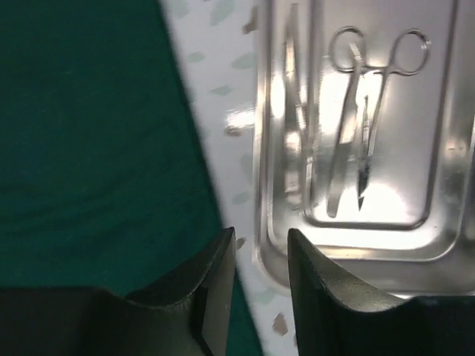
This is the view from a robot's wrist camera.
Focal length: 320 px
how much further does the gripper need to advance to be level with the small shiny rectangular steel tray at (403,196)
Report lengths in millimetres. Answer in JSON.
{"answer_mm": 66}
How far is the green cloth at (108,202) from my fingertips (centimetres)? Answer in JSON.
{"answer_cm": 15}
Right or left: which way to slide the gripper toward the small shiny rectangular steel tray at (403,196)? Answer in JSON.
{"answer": "right"}
